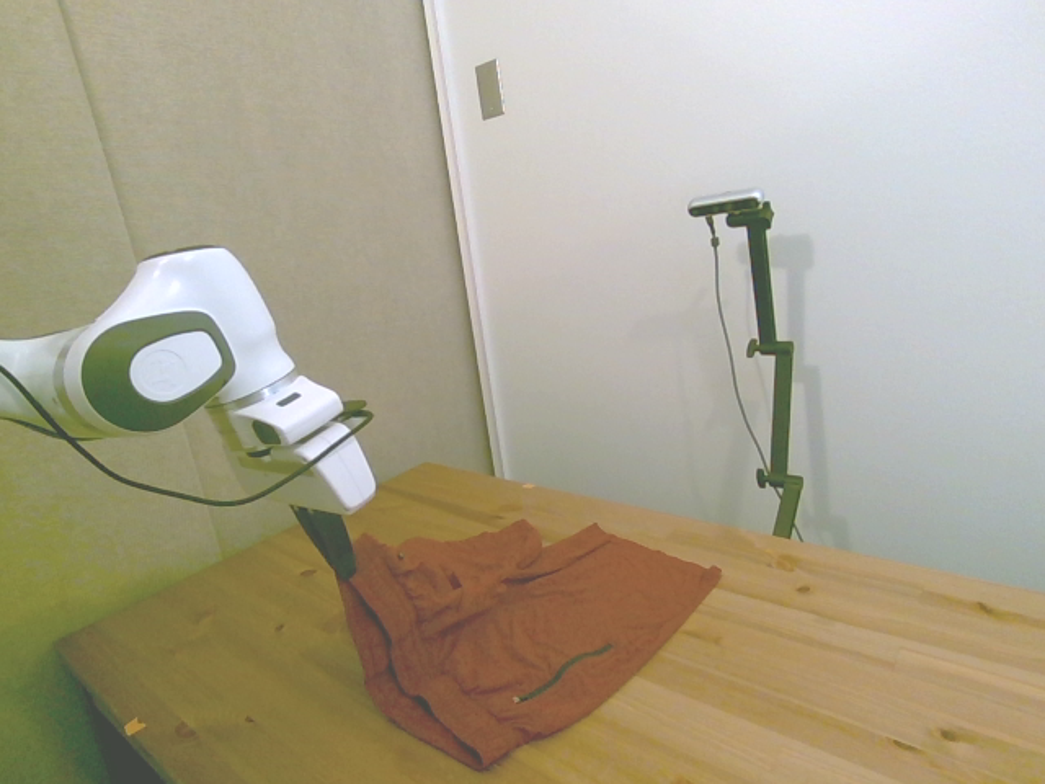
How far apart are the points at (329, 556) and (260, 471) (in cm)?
11.0
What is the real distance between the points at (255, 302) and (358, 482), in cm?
18.2
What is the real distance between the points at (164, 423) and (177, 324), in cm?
7.8
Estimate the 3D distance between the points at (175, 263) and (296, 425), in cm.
16.2
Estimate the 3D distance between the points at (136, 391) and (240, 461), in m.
0.20
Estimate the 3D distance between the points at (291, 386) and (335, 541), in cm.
16.9
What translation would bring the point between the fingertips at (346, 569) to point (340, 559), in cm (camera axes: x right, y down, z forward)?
-0.2, -1.5, -1.8
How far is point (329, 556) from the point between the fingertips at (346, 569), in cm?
2.8
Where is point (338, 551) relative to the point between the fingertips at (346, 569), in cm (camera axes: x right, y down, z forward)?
-0.2, -2.4, -2.2
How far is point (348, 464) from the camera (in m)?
0.57
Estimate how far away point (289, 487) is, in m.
0.62
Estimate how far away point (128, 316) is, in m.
0.49
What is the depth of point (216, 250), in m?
0.55
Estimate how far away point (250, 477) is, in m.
0.67
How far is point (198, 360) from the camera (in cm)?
50.8
